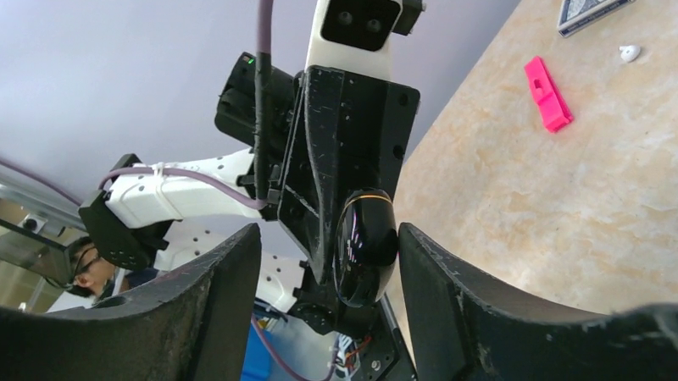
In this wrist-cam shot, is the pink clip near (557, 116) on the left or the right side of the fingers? right
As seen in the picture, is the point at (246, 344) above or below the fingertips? below
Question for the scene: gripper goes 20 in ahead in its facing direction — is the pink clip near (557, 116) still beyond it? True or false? false
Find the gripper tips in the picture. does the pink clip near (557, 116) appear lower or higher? higher
